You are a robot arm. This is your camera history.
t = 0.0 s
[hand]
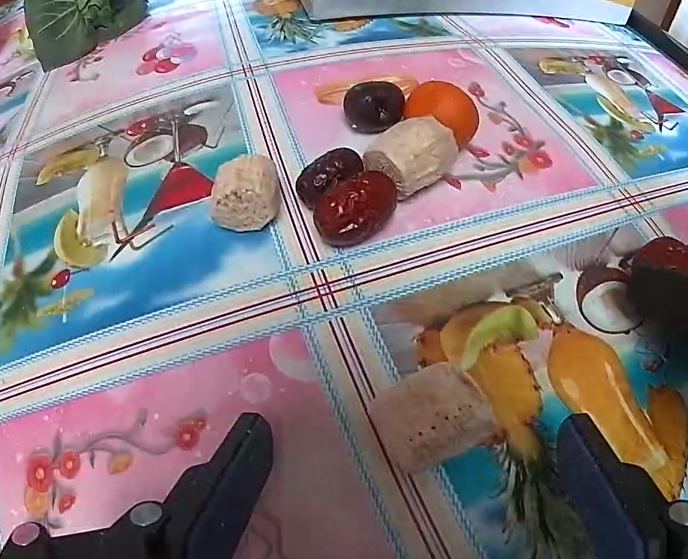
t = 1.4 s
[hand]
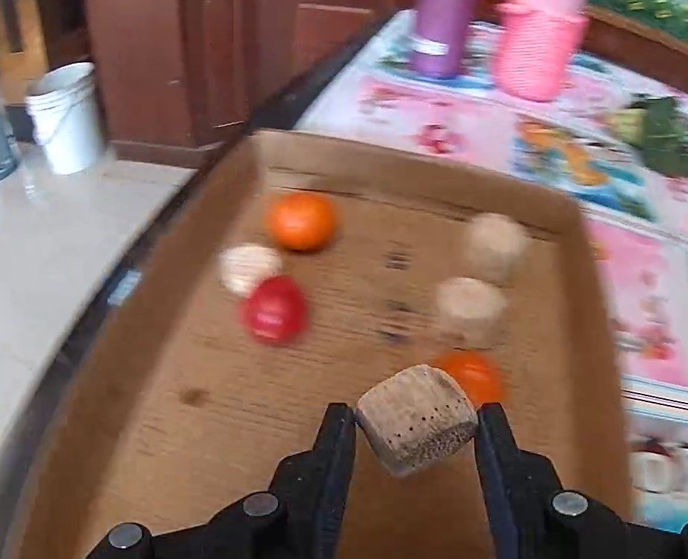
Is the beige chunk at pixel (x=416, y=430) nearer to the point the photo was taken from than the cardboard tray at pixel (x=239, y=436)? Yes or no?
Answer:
yes
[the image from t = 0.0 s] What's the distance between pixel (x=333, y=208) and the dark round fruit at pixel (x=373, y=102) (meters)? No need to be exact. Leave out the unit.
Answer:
0.06
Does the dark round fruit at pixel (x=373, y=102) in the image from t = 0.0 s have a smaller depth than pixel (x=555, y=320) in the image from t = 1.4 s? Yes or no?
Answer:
yes
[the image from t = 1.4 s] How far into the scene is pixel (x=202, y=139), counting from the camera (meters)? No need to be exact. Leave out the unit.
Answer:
1.51
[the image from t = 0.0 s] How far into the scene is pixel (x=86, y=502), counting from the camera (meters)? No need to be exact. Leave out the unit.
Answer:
0.11
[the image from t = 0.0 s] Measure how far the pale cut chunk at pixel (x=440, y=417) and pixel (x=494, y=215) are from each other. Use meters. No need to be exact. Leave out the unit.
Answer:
0.10
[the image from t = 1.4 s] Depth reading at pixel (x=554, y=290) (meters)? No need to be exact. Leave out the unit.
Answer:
0.24
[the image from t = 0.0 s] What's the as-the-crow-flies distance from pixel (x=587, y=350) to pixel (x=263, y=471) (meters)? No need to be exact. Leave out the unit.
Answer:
0.11
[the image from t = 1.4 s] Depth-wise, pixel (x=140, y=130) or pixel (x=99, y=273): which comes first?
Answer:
pixel (x=99, y=273)
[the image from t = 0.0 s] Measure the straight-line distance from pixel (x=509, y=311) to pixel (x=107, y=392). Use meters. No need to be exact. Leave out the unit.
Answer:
0.14
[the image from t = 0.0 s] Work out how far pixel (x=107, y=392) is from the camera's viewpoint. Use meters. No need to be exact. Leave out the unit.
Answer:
0.13
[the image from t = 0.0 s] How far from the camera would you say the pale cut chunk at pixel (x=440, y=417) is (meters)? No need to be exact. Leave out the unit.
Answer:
0.10
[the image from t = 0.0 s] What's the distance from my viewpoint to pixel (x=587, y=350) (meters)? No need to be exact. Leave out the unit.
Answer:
0.14
